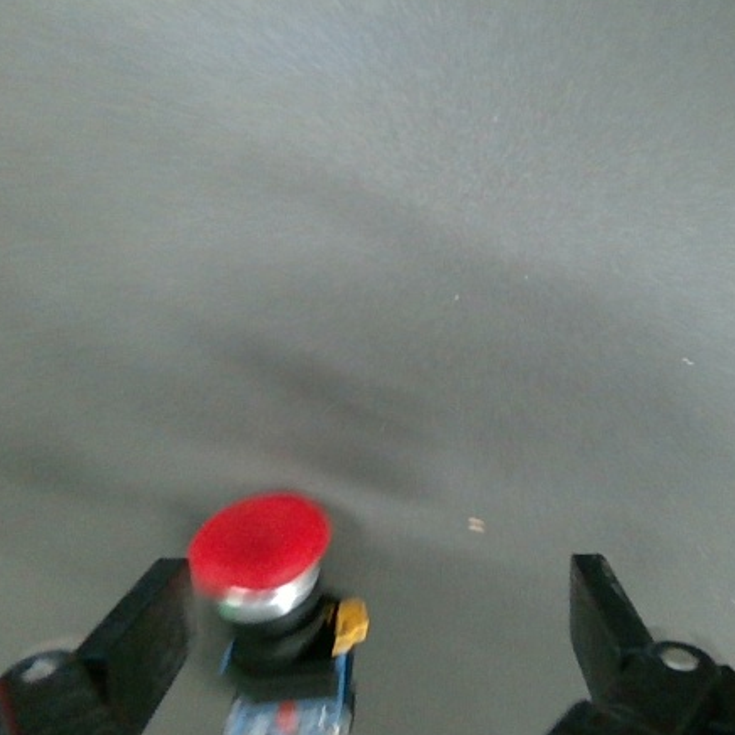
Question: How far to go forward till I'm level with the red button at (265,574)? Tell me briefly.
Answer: The approach depth from the fingertips to the red button at (265,574) is about 9 mm.

